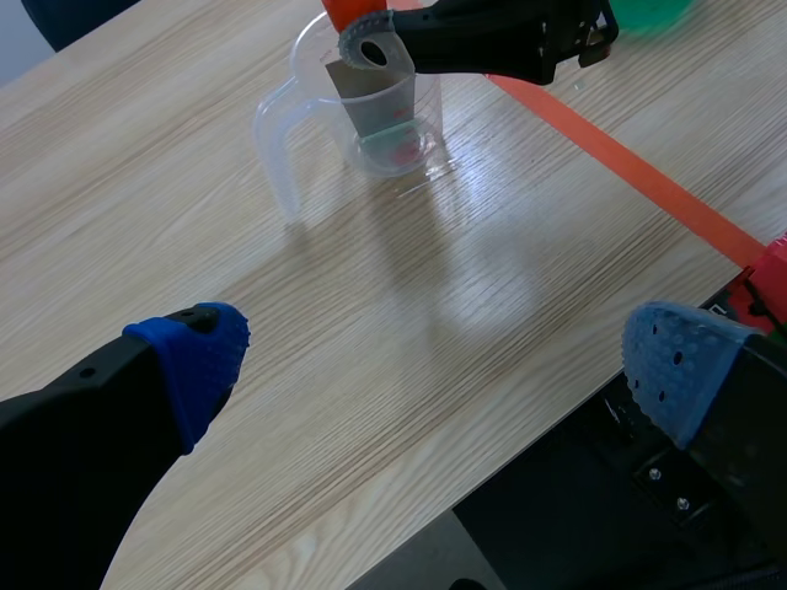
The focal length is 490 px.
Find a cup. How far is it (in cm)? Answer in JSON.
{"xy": [381, 116], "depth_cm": 28.1}
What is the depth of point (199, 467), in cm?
28.6
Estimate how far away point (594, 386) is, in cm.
26.1
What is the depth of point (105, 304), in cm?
35.1
